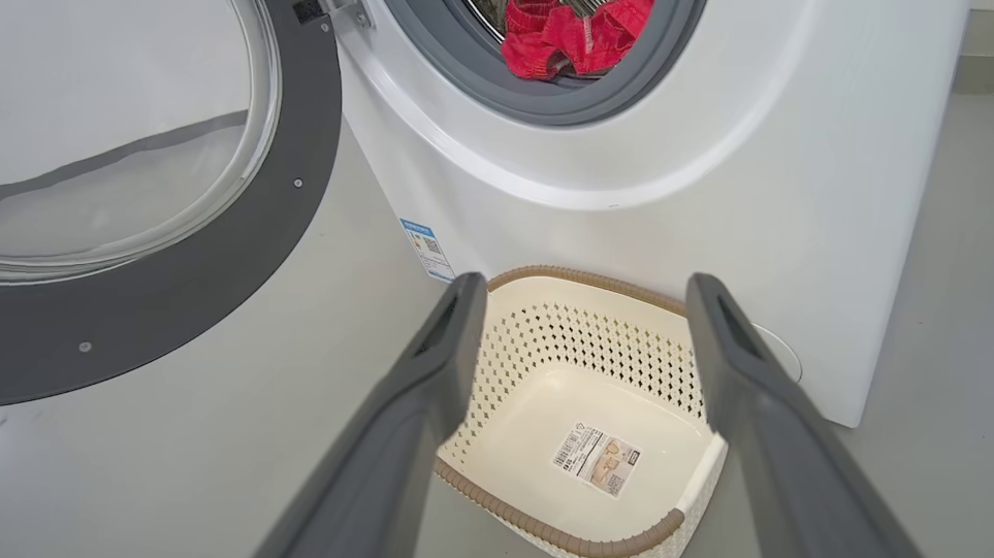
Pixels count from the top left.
- the sticker @ <596, 457> width estimate: 4.9 cm
- the sticker @ <596, 457> measured length: 7.4 cm
